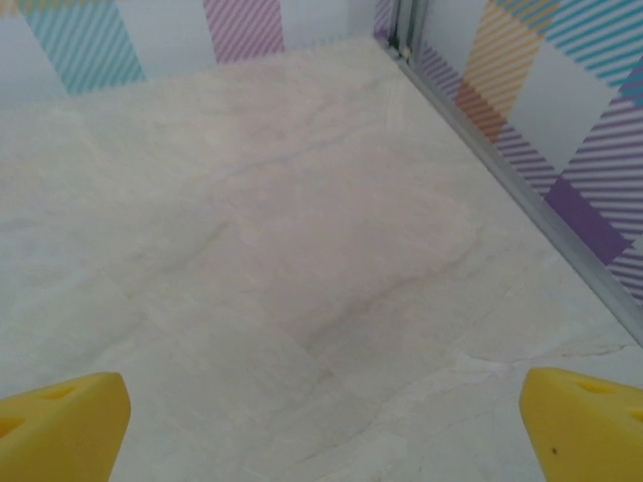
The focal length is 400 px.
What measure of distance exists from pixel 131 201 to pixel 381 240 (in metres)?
0.219

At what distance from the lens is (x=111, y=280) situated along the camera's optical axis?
0.297 metres

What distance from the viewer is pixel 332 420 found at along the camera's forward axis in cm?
23.7

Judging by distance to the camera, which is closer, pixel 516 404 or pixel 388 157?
pixel 516 404

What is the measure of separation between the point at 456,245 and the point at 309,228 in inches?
4.63

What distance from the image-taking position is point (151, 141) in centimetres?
39.1

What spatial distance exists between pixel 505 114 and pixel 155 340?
1.321 ft

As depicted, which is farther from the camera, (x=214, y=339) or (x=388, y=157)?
(x=388, y=157)

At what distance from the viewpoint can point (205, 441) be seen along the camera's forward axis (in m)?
0.232

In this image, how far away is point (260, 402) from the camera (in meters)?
0.244

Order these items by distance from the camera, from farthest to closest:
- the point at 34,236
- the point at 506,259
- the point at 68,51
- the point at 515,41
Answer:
the point at 68,51, the point at 515,41, the point at 34,236, the point at 506,259

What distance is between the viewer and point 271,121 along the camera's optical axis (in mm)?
406

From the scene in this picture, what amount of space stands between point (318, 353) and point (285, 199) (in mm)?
140

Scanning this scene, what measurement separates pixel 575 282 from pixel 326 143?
242 millimetres

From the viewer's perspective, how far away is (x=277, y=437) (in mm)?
233

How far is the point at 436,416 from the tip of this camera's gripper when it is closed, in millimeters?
176

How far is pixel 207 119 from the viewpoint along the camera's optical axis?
409mm

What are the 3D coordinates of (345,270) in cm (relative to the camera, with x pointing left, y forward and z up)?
(-2.1, 30.0, -2.1)

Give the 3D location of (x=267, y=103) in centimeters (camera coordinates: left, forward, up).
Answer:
(5.3, 42.4, 14.9)

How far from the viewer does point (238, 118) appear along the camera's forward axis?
16.12 inches

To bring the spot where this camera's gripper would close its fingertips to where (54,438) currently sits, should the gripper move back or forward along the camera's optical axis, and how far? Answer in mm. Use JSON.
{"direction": "back", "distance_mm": 23}

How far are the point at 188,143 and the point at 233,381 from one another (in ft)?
0.795

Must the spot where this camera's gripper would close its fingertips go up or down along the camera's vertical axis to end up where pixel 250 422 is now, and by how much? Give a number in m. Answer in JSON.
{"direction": "down", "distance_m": 0.074}

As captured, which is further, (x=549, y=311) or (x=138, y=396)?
(x=549, y=311)

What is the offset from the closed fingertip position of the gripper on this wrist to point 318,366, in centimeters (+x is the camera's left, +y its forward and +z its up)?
(0.0, 16.4, -4.6)

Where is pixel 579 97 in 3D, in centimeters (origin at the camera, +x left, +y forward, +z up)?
(-22.5, 33.5, 12.4)

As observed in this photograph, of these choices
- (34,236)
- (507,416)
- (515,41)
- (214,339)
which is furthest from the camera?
(515,41)
